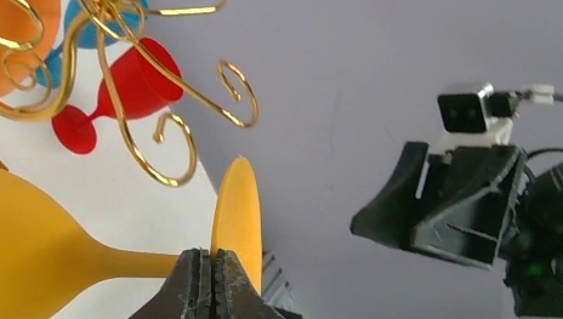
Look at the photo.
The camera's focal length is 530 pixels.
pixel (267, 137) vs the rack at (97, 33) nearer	the rack at (97, 33)
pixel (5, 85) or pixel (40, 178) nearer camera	pixel (5, 85)
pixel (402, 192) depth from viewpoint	47.1 cm
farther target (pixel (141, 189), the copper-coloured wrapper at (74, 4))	not in view
